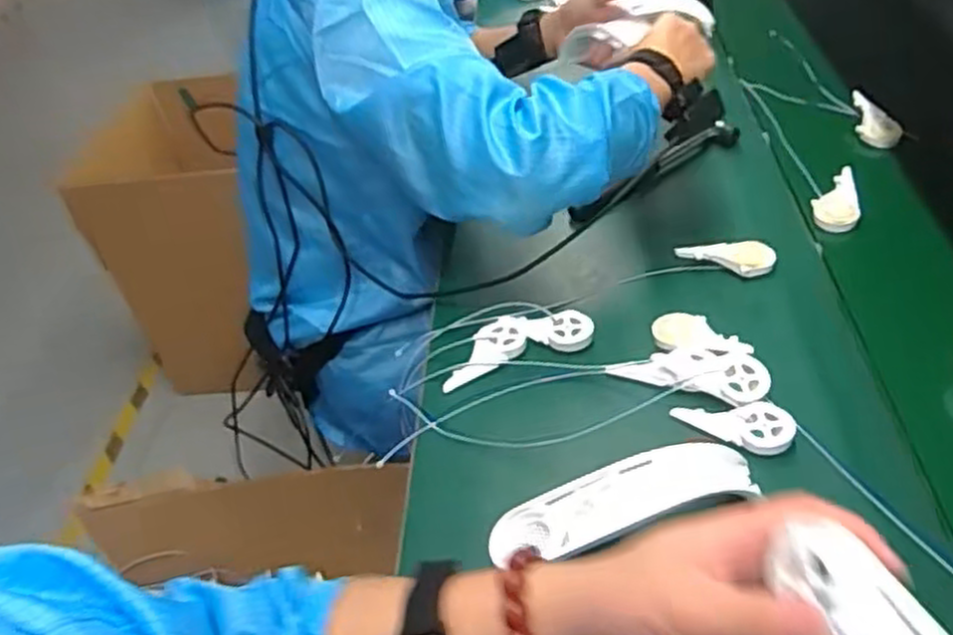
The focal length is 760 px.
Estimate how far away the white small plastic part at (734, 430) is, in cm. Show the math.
Edge pixels: (675, 407), (786, 450)
Physical span ≈ 9.5 cm
Apparent span = sqrt((786 - 675)^2 + (450 - 407)^2) = 119 px
Distance = focal length * physical span / apparent span = 760 * 9.5 / 119 = 60.7 cm
